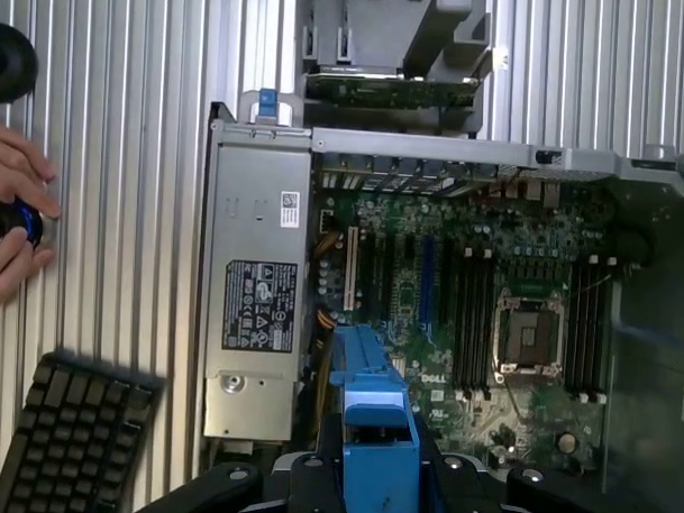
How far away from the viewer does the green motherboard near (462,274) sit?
47.3 cm.

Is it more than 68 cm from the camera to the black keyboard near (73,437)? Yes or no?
No.

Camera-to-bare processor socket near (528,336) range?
47.8 cm.

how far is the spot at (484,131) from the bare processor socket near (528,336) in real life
22.9 cm.

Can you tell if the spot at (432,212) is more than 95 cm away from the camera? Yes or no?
No.

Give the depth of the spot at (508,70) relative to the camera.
49.3 cm.

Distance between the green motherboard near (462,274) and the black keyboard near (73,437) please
43.3 cm.

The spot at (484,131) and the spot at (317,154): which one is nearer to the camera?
The spot at (317,154).

